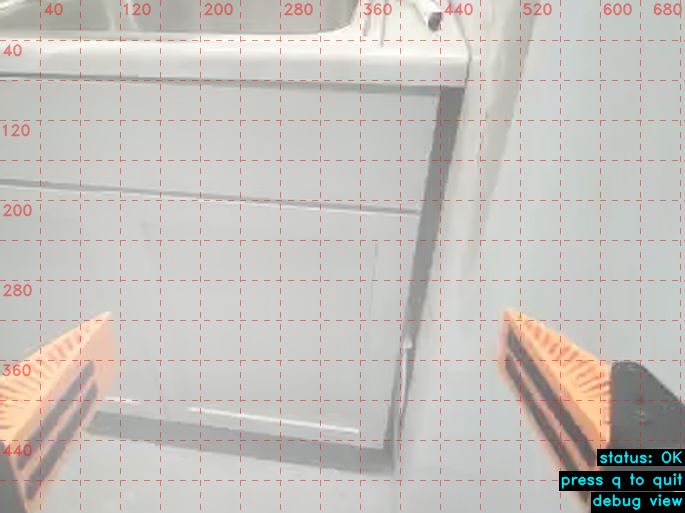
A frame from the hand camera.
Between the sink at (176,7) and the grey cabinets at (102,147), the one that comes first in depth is the grey cabinets.
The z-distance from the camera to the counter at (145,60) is 21 in.
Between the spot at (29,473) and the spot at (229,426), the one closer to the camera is the spot at (29,473).
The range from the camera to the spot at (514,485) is 29 in.
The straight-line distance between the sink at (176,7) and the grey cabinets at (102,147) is 18 in.
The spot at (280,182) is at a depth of 24 in.
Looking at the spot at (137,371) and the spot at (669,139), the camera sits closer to the spot at (669,139).
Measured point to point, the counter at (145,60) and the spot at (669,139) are 20 in apart.
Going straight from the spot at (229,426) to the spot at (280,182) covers 23 in.
